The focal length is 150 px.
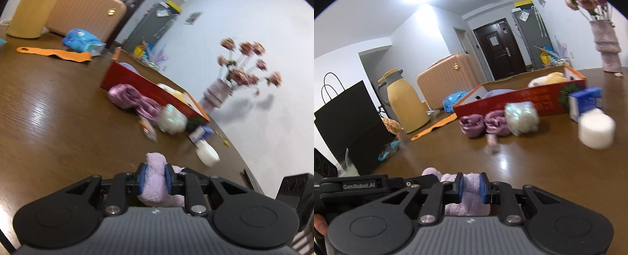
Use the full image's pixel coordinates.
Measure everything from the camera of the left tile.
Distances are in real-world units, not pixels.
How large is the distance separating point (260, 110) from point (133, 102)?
842 millimetres

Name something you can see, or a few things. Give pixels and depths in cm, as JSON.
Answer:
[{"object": "lilac fleece cloth", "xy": [156, 176], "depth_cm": 13.1}]

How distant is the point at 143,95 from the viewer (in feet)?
1.128

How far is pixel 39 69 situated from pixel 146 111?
25.9 centimetres

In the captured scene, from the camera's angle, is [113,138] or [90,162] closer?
[90,162]

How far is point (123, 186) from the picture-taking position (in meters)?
0.083

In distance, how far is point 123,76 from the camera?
0.306 m

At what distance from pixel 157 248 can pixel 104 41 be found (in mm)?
654

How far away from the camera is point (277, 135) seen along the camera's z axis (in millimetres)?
626

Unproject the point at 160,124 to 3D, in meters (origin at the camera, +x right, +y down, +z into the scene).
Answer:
(0.010, -0.014, 0.329)

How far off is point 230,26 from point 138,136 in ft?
5.549

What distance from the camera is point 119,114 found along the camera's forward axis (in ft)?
0.930

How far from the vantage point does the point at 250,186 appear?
0.482 meters

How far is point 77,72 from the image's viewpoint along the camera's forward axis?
29.7 cm

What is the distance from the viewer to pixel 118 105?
0.965 ft

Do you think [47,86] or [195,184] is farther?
[47,86]

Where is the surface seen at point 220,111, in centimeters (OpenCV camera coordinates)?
(48.4, -14.2, 102.5)
